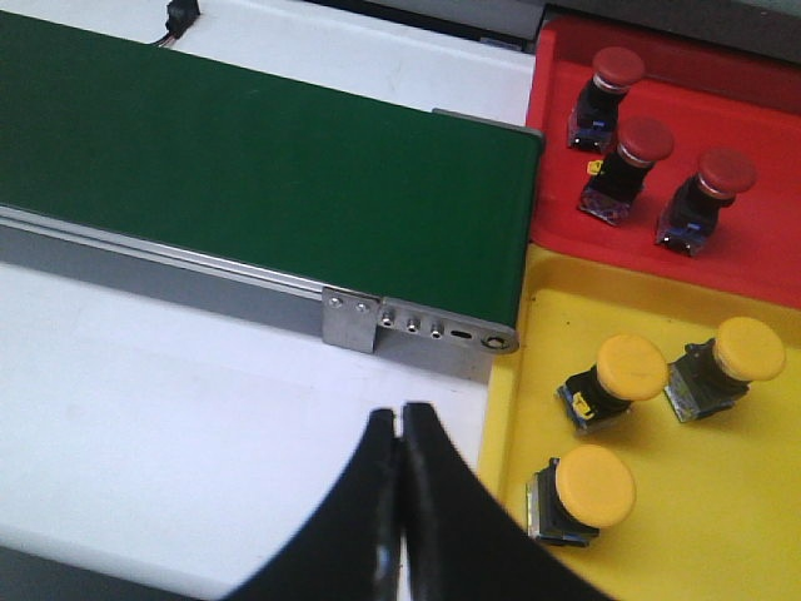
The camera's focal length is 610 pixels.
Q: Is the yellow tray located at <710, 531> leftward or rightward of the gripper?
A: right
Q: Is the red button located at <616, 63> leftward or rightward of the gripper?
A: right
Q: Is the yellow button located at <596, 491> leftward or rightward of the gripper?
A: right
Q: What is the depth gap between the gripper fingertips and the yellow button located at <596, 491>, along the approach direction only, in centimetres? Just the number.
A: 14.1
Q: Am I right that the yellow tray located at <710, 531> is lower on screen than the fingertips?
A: yes
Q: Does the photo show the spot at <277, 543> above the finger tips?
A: no
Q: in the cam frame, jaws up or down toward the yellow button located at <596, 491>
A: down
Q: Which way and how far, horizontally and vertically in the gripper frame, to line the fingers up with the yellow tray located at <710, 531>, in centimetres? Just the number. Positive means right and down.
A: (17.7, 18.8)
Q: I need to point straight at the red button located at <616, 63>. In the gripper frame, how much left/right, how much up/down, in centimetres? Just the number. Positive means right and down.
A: (15.4, -6.4)
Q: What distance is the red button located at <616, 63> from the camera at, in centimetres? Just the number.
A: 45.0
